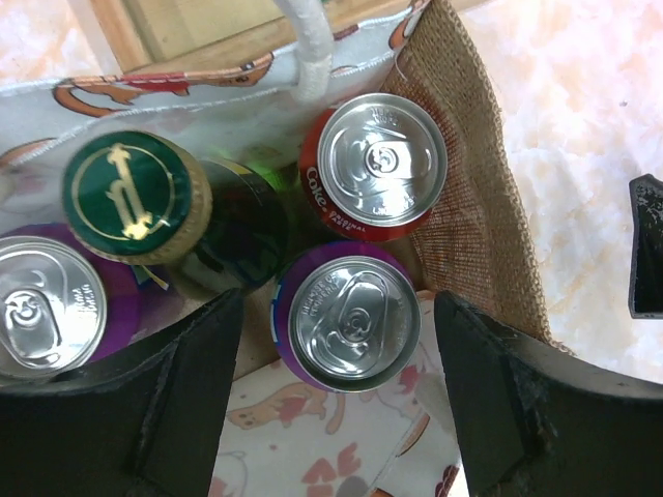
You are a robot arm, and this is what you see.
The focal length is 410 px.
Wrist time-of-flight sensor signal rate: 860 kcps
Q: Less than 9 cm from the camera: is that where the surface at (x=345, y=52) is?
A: No.
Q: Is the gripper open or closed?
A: The gripper is open.
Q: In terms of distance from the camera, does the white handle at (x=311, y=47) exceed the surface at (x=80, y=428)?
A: Yes.
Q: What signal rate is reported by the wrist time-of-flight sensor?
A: The wrist time-of-flight sensor reports a signal rate of 860 kcps.
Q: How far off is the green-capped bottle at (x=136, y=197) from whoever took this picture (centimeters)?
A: 7.8
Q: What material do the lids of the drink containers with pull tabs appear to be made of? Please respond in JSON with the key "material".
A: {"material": "metal"}
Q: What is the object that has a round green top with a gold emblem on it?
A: A bottle
